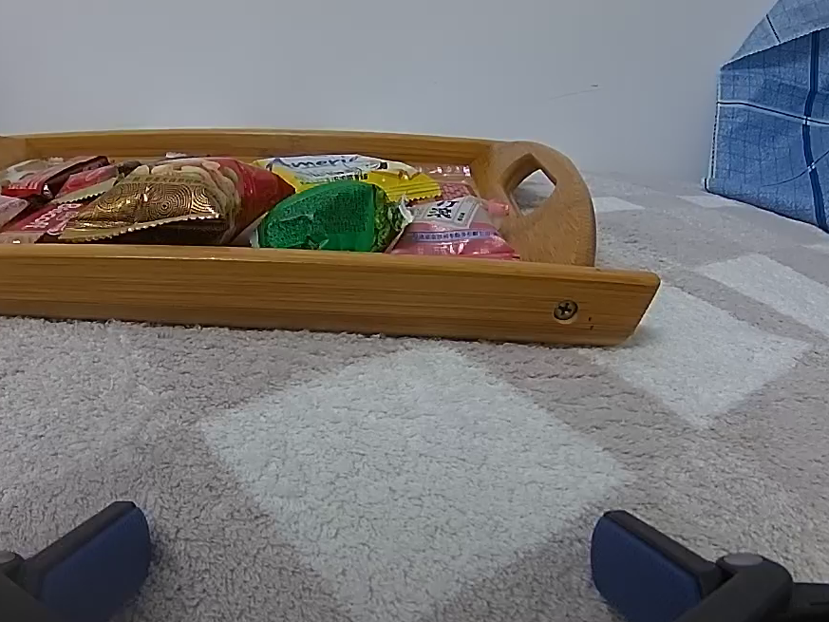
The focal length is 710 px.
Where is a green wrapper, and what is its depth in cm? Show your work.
Position in the image: (329, 220)
Edges: (268, 212), (406, 219)
Size in pixels = sqrt((406 - 268)^2 + (219 - 212)^2) = 138 px
Physical size: about 5.0 cm
Distance = focal length * physical size / size in pixels = 710 * 5.0 / 138 = 25.7 cm
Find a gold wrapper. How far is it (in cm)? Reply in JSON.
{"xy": [148, 210], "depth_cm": 23.7}
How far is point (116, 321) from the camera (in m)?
0.236
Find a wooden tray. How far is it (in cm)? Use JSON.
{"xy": [194, 293], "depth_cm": 22.8}
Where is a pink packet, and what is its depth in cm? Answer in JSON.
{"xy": [458, 231], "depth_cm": 24.4}
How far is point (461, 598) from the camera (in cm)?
14.1
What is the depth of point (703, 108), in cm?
62.4
